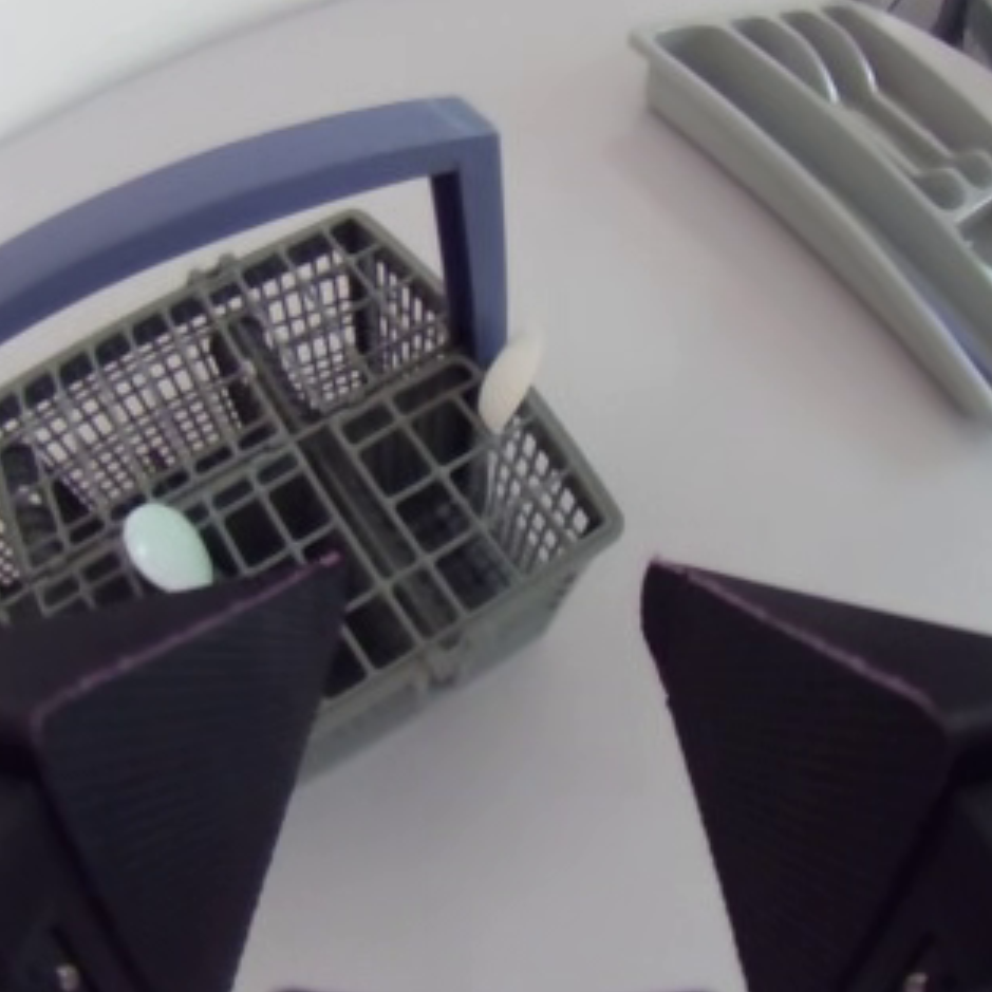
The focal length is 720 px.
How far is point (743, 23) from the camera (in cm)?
48.6
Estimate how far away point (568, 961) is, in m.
0.217
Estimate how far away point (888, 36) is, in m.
0.520
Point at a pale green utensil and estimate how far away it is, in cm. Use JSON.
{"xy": [166, 540], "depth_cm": 15.4}
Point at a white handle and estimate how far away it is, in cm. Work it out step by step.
Position in the image: (505, 391)
Endpoints: (486, 427), (531, 336)
Size in the image = sqrt((531 - 486)^2 + (427 - 336)^2) = 102 px
Actual size ≈ 2.8 cm
Distance = focal length * actual size / size in the image = 720 * 2.8 / 102 = 19.8 cm
